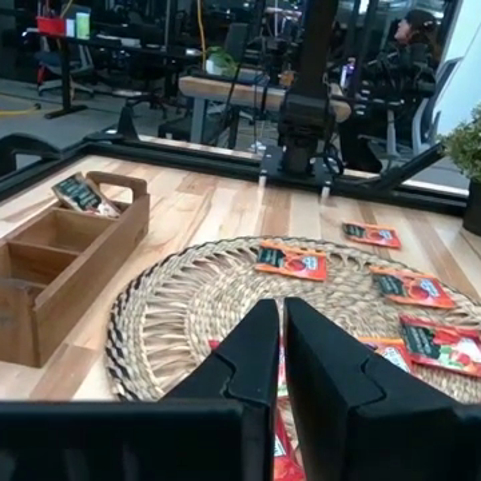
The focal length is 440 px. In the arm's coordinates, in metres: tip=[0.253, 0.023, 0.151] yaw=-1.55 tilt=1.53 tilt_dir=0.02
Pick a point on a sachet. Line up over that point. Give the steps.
Sachet: pixel (86, 197)
Going straight down, the gripper lands: below the picture
Error right in the picture: about -0.181 m
Error up in the picture: about 0.390 m
Picture right, in the arm's axes = (cos(yaw), sin(yaw)) = (cos(-1.55), sin(-1.55)) = (0.021, -1.000)
Picture up, in the arm's axes = (-sin(yaw), cos(yaw)) = (1.000, 0.021)
Move = error right * picture right + error up * picture up = -0.181 * (0.021, -1.000) + 0.390 * (1.000, 0.021) = (0.386, 0.189) m
New position = tip + move = (0.253, 0.023) + (0.386, 0.189) = (0.639, 0.212) m
Distance to move = sqrt(0.386^2 + 0.189^2) = 0.430 m
Already lined up (within 0.02 m)? 0.430 >= 0.02, so no
